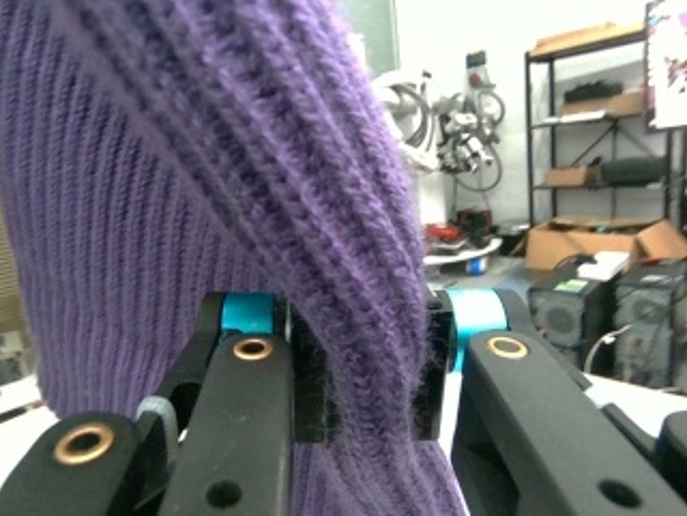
In terms of depth, which comes first from the camera: the spot at (447,254) or the spot at (539,310)?
1) the spot at (539,310)
2) the spot at (447,254)
1
which of the spot at (572,48) and the spot at (310,373) does the camera see from farther away
1) the spot at (572,48)
2) the spot at (310,373)
1
How far from the camera would you say the spot at (621,244) is?
1) 13 ft
2) 23 ft
3) 41 ft
4) 8 ft
4
Length of the straight line joining the spot at (310,373) and the spot at (572,48)?
1) 3 ft
2) 10 ft
3) 6 ft
2
